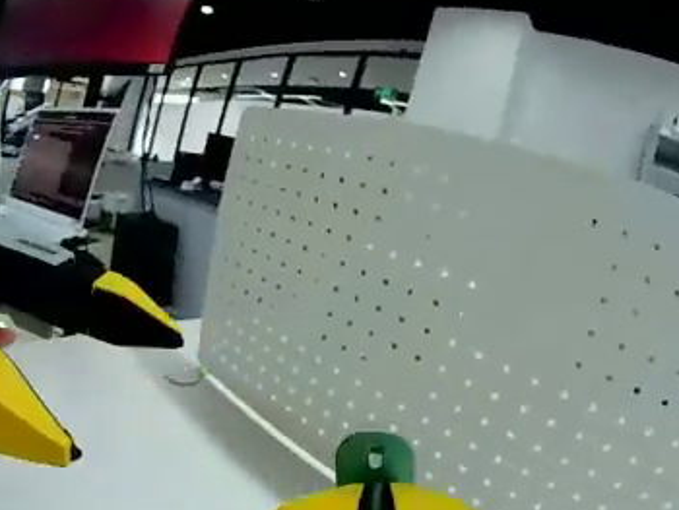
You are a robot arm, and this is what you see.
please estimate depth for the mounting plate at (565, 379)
around 0.262 metres
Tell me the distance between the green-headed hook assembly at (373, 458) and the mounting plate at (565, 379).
around 0.218 metres
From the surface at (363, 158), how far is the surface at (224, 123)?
around 5.253 metres
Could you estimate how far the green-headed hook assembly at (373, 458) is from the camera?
around 0.114 metres
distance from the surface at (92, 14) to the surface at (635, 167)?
around 2.749 metres
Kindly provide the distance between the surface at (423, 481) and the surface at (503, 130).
around 2.542 metres
